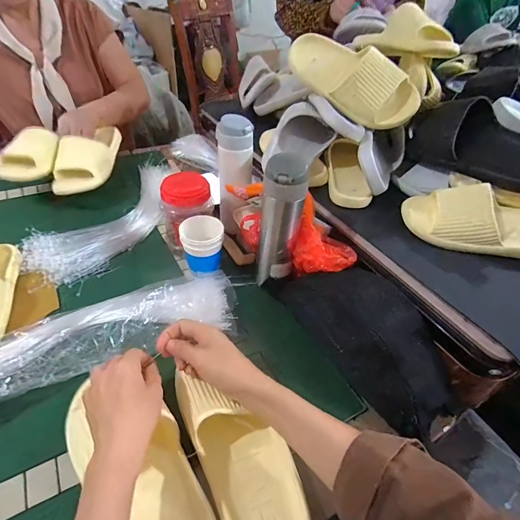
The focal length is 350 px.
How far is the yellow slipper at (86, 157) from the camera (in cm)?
78.5
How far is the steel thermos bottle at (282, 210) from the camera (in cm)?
53.5
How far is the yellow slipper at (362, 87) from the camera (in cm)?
62.5
